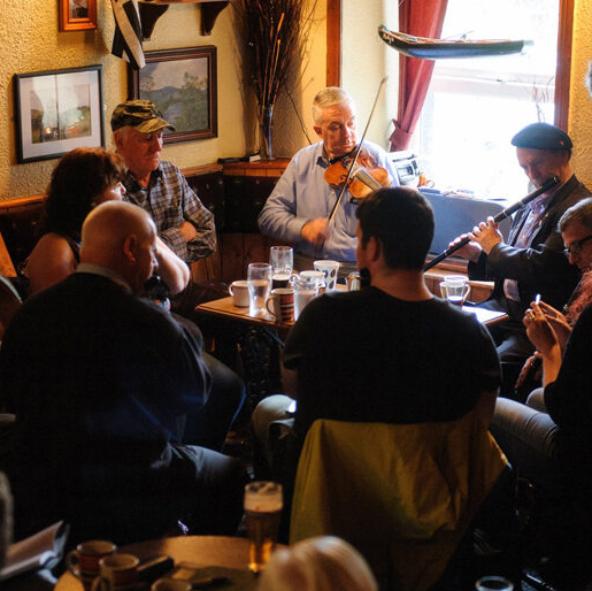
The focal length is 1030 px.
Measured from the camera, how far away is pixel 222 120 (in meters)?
5.45

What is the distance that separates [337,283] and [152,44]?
162cm

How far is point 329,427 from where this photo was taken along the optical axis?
233 centimetres

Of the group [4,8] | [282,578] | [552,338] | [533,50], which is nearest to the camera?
[282,578]

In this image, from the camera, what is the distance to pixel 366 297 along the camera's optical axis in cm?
239

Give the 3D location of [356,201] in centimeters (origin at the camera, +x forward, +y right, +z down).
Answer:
(451, 27, -41)

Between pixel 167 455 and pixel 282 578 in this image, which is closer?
pixel 282 578

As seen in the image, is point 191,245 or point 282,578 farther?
point 191,245

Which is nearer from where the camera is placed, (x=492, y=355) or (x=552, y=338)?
(x=492, y=355)

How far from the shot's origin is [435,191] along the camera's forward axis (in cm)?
507

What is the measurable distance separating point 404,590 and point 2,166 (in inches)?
109

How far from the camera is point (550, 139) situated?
4.11 metres

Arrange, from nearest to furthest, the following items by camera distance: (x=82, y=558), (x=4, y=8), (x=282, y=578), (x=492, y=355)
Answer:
(x=282, y=578), (x=82, y=558), (x=492, y=355), (x=4, y=8)

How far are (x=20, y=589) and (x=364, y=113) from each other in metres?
3.89

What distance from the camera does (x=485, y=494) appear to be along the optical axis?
2.43 metres

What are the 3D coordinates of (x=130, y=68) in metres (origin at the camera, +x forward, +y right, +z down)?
(4.83, -0.78, -1.07)

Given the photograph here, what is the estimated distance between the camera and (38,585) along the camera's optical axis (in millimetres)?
1929

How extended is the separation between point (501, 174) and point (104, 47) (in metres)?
2.06

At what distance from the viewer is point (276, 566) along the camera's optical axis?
1160mm

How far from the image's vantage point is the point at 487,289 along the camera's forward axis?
15.0 ft

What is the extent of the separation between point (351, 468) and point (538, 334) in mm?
1118

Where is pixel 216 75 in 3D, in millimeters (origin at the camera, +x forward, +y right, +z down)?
(5345, -412, -1144)

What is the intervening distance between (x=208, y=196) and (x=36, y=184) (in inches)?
42.3
